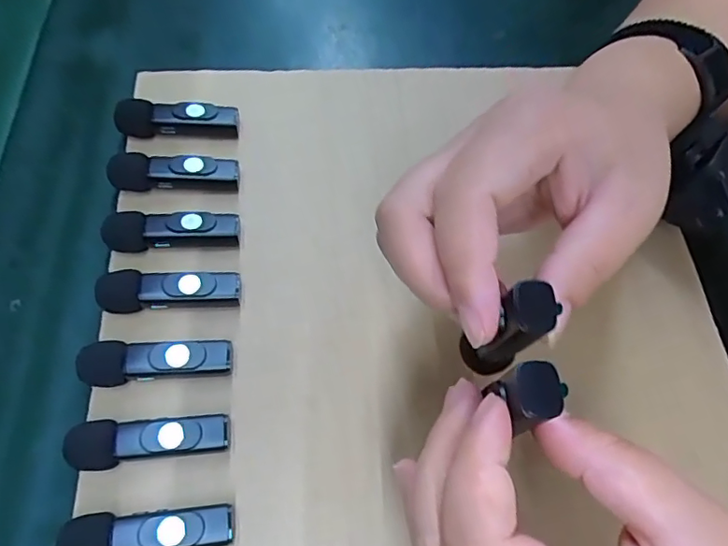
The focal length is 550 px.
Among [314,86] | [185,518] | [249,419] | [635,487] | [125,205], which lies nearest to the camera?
[635,487]

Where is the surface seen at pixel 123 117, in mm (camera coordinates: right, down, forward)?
(-128, -83, 292)

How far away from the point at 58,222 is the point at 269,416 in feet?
0.502

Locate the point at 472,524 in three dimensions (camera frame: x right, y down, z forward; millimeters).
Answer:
(25, 58, 127)

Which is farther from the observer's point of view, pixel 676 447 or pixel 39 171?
pixel 39 171

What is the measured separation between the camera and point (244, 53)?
0.342m

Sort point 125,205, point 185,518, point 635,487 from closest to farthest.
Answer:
point 635,487, point 185,518, point 125,205

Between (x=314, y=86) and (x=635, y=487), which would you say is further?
(x=314, y=86)

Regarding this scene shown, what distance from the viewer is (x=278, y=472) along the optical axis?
9.28 inches

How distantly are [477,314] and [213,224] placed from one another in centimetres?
16.0

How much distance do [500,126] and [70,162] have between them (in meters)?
0.245

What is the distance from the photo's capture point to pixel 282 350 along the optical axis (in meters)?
0.257

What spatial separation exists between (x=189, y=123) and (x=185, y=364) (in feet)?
0.444

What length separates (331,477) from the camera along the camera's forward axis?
0.235 m

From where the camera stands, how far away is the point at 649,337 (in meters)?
0.262

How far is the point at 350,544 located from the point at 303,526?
21 mm

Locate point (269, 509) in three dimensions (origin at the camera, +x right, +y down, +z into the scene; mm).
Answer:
(-39, 98, 229)

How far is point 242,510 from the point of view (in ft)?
0.747

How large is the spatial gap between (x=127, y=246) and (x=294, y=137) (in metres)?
0.107

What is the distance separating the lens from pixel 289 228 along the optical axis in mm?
286

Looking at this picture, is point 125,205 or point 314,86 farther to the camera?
point 314,86

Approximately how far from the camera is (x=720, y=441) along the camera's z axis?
0.248 meters

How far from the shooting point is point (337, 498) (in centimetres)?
23.1
